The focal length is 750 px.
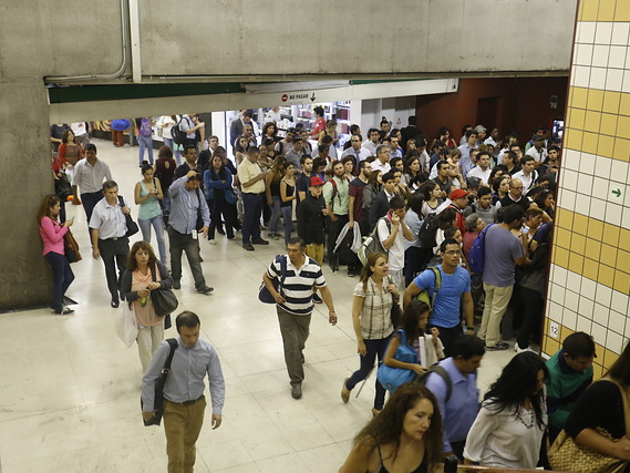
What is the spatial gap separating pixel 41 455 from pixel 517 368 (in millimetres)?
4224

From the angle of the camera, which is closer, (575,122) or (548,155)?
(575,122)

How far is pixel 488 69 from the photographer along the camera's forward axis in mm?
11920

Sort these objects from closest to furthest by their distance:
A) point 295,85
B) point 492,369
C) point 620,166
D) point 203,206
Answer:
point 620,166 < point 492,369 < point 203,206 < point 295,85

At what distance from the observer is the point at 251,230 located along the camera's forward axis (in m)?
12.3

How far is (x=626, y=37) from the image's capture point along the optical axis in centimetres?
668

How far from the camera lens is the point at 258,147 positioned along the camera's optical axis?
520 inches

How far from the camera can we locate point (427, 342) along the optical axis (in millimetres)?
5922

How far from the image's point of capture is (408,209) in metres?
9.62

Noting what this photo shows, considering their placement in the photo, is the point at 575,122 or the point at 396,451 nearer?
the point at 396,451

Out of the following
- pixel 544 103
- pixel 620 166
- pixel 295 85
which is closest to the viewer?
pixel 620 166

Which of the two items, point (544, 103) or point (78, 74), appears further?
point (544, 103)

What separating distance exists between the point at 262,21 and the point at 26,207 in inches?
151

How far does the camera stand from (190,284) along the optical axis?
1062cm

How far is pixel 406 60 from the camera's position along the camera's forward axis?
1113cm

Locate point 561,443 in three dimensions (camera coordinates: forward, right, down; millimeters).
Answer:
(4392, 1446, 1213)

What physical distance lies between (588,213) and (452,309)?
1645mm

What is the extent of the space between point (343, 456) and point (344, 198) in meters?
5.07

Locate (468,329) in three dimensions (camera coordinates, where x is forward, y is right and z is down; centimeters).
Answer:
(739, 151, 91)

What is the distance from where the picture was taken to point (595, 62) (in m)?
7.06

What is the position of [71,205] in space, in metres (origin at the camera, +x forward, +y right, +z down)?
(15.53, -4.98, -0.63)

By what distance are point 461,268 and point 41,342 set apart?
4.85 metres

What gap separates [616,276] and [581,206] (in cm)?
78
